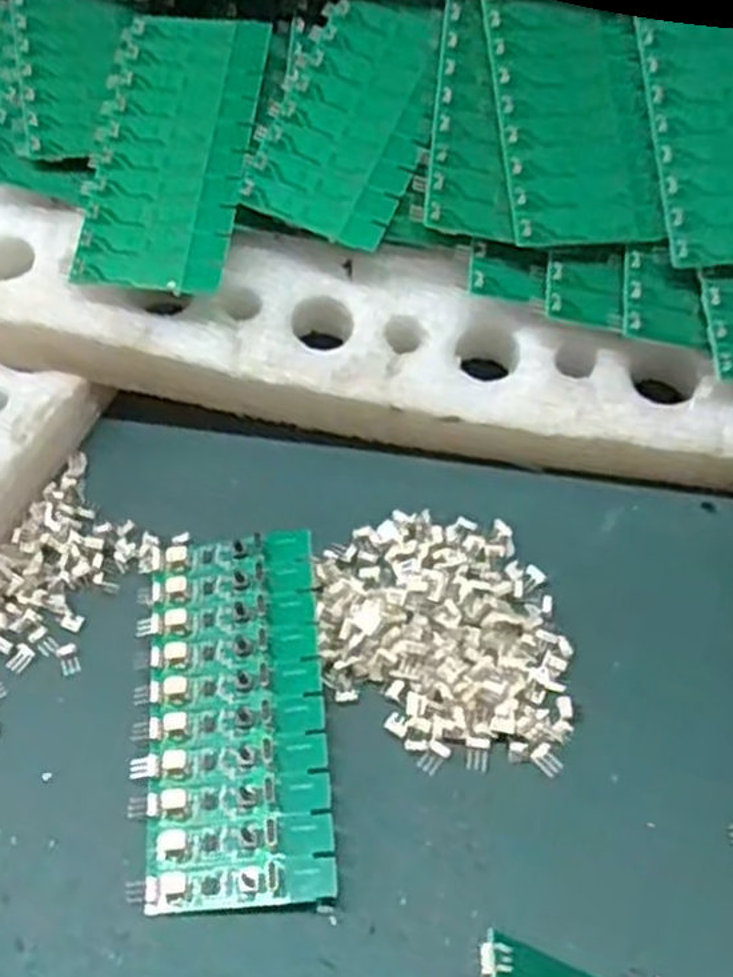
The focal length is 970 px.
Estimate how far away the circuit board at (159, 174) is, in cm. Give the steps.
Edge pixels: (195, 20), (143, 290)
Physical size ≈ 11.8 cm
Size in the image = sqrt((195 - 143)^2 + (290 - 20)^2) = 275 px
Depth = focal length * physical size / size in the image = 970 * 11.8 / 275 = 41.6 cm
